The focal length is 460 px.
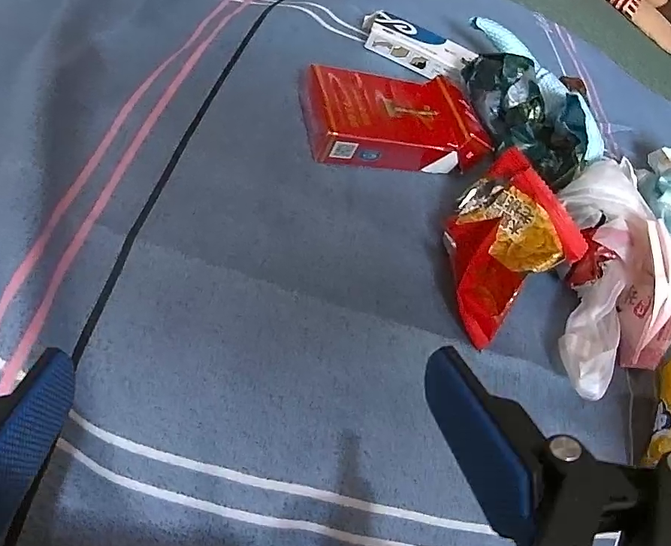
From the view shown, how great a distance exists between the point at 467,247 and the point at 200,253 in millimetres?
121

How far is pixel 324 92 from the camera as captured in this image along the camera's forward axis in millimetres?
230

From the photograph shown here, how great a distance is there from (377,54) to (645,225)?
0.693 feet

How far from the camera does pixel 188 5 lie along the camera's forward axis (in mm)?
259

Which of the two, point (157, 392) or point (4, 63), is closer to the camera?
point (157, 392)

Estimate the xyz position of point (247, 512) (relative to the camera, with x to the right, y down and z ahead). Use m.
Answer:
(-0.027, 0.084, 0.143)

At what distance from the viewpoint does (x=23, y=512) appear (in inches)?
4.47

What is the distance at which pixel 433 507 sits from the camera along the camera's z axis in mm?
167

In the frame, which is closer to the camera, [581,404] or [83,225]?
[83,225]

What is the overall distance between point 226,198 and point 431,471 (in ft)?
0.485

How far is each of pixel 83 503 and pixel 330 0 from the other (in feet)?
1.206

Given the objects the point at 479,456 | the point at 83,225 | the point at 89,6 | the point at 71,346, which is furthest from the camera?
the point at 89,6

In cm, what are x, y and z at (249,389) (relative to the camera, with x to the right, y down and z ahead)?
(-3.1, 4.3, 16.5)

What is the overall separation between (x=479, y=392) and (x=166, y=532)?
110mm

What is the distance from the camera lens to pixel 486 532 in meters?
0.169

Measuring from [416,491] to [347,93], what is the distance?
0.195 meters

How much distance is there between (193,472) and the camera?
0.144 m

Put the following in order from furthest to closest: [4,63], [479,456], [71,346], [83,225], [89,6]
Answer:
[89,6] > [4,63] > [83,225] > [71,346] > [479,456]

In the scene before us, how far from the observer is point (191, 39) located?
0.804ft

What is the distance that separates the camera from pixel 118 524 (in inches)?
4.94

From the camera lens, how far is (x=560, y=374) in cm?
21.9

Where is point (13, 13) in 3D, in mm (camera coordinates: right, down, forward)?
(-205, -170, 212)

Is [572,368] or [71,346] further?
[572,368]
